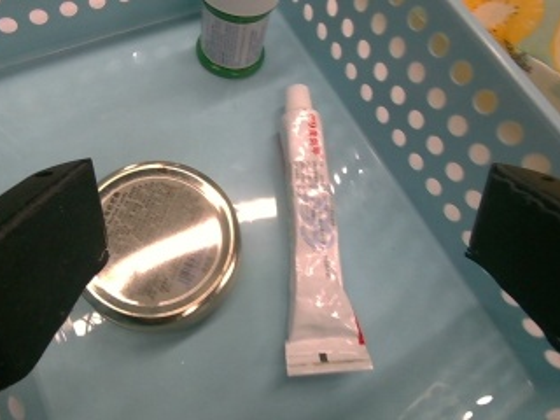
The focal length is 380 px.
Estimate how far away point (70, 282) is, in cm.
7.4
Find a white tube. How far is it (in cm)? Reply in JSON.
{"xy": [319, 263], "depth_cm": 16.6}
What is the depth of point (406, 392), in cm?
16.8
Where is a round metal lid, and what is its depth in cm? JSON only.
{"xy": [163, 245], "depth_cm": 15.1}
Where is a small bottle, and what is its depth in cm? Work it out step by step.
Position in the image: (233, 39)
Endpoints: (198, 38), (263, 38)
Size in pixels = 263 - 198 = 65 px
True size ≈ 3.5 cm
Depth = focal length · true size / size in pixels = 380 · 3.5 / 65 = 20.5 cm
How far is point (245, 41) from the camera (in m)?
0.192
